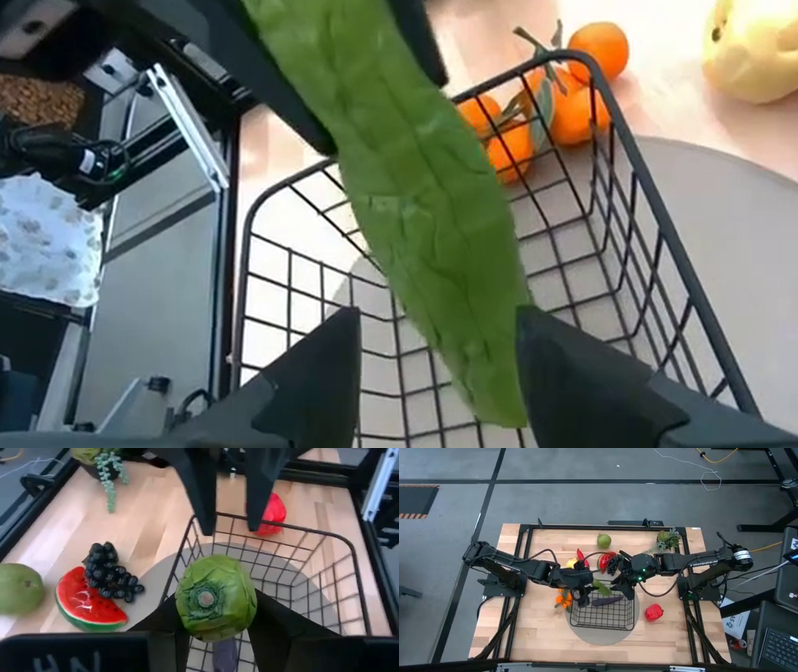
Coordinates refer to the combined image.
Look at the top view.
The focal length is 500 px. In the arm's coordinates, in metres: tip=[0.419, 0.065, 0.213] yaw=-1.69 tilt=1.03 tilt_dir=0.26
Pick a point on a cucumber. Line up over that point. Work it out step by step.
Cucumber: at (417, 200)
Going straight down, the gripper lands at: (513, 382)
Gap right in the picture: about -0.002 m
Gap up in the picture: about 0.034 m
Picture right, in the arm's axes = (cos(yaw), sin(yaw)) = (cos(-1.69), sin(-1.69)) = (-0.119, -0.993)
Picture up, in the arm's axes = (-sin(yaw), cos(yaw)) = (0.993, -0.119)
Move = gap right * picture right + gap up * picture up = -0.002 * (-0.119, -0.993) + 0.034 * (0.993, -0.119) = (0.034, -0.002) m
New position = tip + move = (0.419, 0.065) + (0.034, -0.002) = (0.453, 0.063) m
Distance to move = sqrt(0.034^2 + (-0.002)^2) = 0.034 m
Lined up before moving (within 0.02 m)? 0.034 >= 0.02, so no
